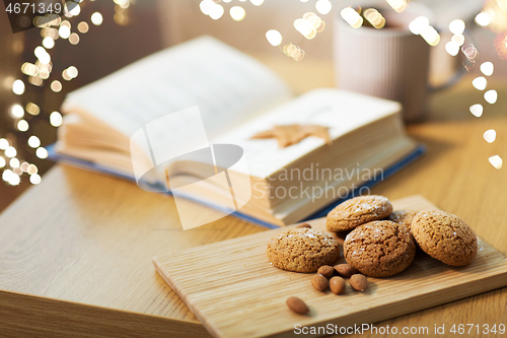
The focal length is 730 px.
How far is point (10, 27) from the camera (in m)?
0.660
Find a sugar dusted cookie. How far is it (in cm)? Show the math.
Position in the image: (302, 250)
Edges: (268, 251), (338, 249)
Size in the image = √((338 − 268)² + (251 − 249)²) = 70 px
True size ≈ 4.9 cm
Depth = focal length × true size / size in the image = 730 × 4.9 / 70 = 51.1 cm
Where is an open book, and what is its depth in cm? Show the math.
Position in the image: (217, 128)
Edges: (62, 110), (421, 152)
Size in the image = √((421 − 62)² + (152 − 110)²) = 361 px
True size ≈ 31.6 cm
Depth = focal length × true size / size in the image = 730 × 31.6 / 361 = 63.9 cm
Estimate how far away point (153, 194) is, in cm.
62.8
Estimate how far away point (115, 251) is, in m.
0.563
